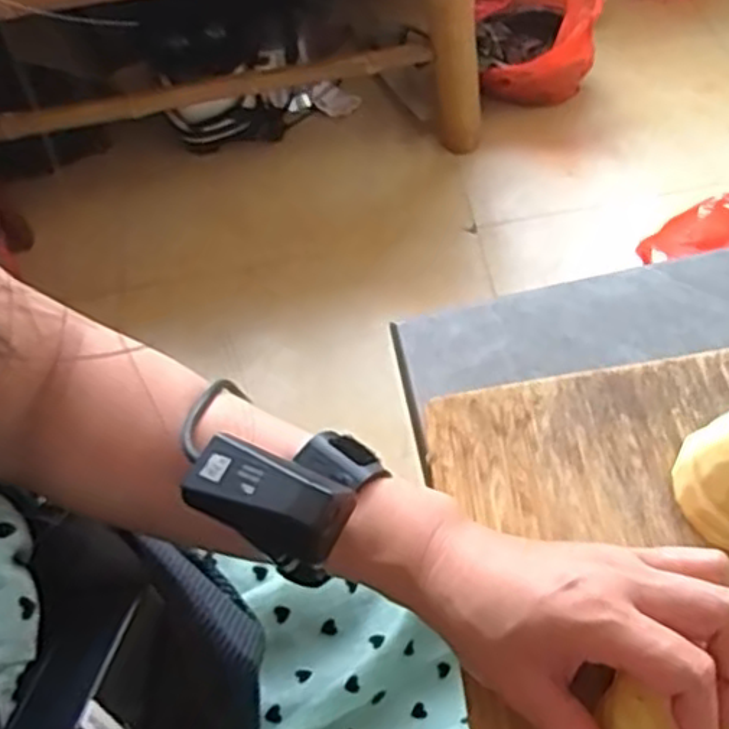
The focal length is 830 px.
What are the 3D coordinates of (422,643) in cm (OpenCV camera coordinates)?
(3.9, 17.9, 56.2)

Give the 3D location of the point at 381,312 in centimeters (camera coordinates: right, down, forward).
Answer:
(2.8, -8.0, 126.8)

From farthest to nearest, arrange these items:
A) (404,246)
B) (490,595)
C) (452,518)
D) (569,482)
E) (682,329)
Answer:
(404,246)
(682,329)
(569,482)
(452,518)
(490,595)

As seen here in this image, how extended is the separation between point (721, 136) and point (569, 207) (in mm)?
323

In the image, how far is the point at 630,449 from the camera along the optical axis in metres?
0.433

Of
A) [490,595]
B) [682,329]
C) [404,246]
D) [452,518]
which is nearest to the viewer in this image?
[490,595]

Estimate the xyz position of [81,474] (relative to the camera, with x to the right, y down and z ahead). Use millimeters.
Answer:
(-130, 50, 416)

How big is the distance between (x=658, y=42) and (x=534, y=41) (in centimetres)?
27.6

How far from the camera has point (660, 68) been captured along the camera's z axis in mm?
1554

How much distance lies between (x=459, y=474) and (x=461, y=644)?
4.01 inches

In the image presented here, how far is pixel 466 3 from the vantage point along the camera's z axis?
118.3 cm

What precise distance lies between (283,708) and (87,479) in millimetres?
195

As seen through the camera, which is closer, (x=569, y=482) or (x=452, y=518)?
(x=452, y=518)

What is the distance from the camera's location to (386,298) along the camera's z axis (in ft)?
4.242

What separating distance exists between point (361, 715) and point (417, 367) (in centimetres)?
21.7

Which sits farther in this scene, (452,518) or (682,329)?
(682,329)

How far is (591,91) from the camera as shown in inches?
58.65

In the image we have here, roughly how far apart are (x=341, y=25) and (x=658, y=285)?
127.8cm

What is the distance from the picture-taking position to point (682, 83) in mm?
1496

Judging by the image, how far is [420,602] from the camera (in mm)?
371

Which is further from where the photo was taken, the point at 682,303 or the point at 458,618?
the point at 682,303

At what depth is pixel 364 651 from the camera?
1.768ft

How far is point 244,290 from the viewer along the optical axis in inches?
51.79
